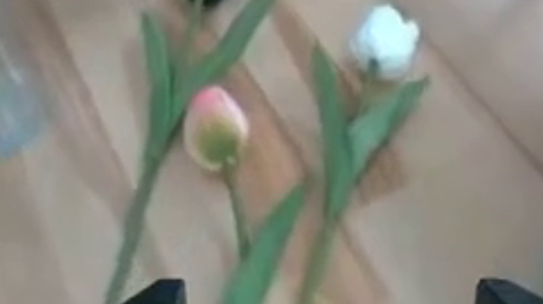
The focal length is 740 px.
If a horizontal line sweeps up the photo from its bottom edge, which would it touch first, the white tulip near <384, 41> or the green leaf near <253, 275>?
the green leaf
Looking at this photo, which side of the white tulip near <384, 41> holds the green leaf near <253, 275>, right or left?
left
If y coordinates were measured upward from the bottom edge of the photo, which of the white tulip near <384, 41> or the stem near <318, 257> would have the smaller y?
the stem
If this photo were flipped left-to-right, would the white tulip near <384, 41> be to the left or right of the green leaf near <253, 275>?
left
